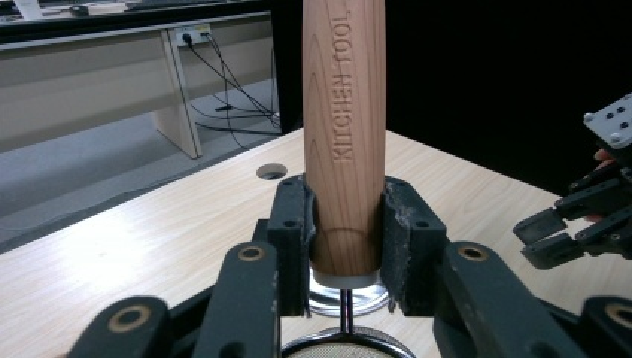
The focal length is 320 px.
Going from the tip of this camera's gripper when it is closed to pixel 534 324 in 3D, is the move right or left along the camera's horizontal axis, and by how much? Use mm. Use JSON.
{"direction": "right", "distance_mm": 26}

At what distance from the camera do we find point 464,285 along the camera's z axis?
0.200ft

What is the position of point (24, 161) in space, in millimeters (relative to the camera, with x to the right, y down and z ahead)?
(-1735, -105, 1910)

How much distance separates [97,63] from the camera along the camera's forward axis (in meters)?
1.38

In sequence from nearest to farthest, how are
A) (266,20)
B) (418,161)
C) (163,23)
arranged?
(418,161) < (163,23) < (266,20)

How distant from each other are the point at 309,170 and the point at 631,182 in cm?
30.6

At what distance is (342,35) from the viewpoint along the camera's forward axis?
88mm

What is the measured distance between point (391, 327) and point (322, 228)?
25.2 centimetres

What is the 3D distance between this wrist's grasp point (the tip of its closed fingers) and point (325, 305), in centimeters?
23.5

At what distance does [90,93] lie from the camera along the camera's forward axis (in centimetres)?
140.3

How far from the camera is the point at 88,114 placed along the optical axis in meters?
1.43

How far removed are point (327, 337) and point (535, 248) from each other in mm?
279

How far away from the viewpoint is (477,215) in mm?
439

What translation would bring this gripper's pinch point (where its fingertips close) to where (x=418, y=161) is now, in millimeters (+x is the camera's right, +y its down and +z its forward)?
(165, -38, 441)

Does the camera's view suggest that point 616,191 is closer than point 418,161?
Yes

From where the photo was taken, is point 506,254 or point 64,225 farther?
point 64,225

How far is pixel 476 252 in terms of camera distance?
2.83 inches

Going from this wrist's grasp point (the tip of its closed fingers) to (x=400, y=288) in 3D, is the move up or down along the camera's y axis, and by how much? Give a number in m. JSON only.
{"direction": "down", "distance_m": 0.020}

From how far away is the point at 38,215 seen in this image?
4.956 ft

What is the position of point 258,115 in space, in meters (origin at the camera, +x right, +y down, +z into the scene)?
(-0.419, -0.463, 2.352)

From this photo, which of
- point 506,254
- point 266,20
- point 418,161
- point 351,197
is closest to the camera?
point 351,197

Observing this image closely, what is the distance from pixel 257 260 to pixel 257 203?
40.0 cm

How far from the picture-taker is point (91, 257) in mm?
378

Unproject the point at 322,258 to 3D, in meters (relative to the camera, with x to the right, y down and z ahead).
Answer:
(0.002, 0.024, 0.098)

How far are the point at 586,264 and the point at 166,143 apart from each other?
7.069 feet

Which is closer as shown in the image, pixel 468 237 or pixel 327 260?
pixel 327 260

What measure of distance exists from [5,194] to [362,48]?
2.24m
